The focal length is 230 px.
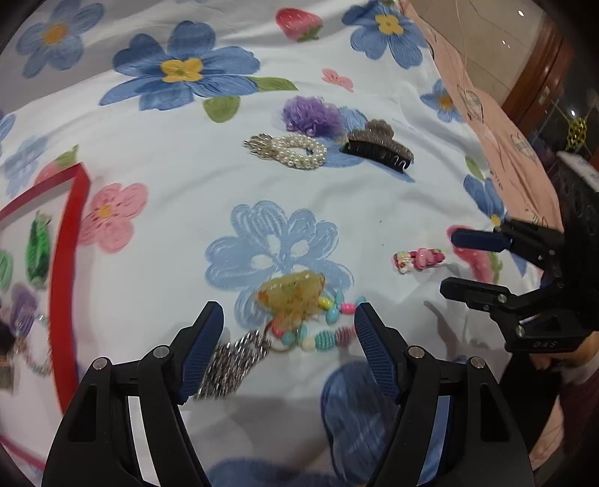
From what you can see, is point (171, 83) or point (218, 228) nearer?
point (218, 228)

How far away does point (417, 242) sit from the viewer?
212 mm

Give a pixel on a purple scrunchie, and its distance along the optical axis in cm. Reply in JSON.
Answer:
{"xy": [311, 116], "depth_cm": 25.2}

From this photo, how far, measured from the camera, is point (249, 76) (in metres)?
0.317

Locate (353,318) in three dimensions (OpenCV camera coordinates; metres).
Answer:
(0.047, 0.052, 0.158)

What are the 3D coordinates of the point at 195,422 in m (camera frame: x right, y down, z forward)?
(-0.059, 0.110, 0.105)

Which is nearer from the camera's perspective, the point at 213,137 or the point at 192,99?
the point at 213,137

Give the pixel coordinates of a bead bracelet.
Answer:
(318,333)

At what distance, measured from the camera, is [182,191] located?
7.34 inches

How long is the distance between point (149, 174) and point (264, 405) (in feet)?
0.720

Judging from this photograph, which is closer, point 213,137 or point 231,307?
point 231,307

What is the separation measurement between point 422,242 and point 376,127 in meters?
0.158

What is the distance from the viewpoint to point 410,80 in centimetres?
40.7

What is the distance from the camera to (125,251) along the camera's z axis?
5.99 inches

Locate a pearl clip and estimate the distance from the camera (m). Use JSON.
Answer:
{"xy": [288, 152], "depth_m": 0.225}

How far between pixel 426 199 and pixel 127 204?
331 mm

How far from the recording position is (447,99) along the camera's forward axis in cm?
37.3

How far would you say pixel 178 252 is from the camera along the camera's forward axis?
6.36 inches

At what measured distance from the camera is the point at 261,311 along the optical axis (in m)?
0.154

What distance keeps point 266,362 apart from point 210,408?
0.049 meters
